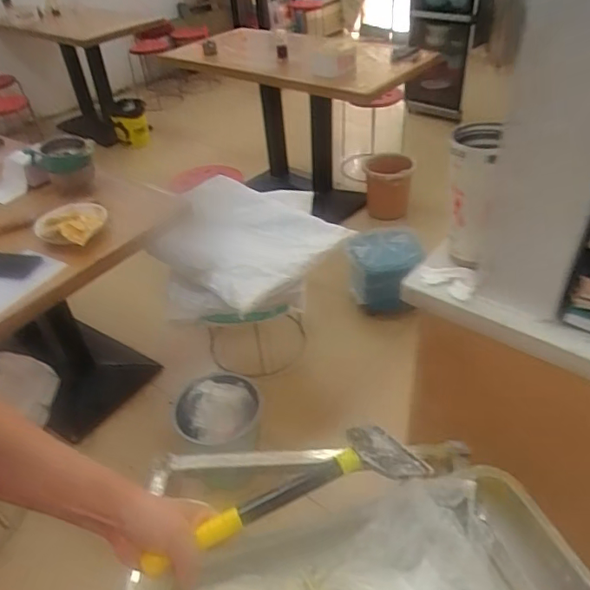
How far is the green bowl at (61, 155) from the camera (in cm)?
139.6
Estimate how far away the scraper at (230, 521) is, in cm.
50.7
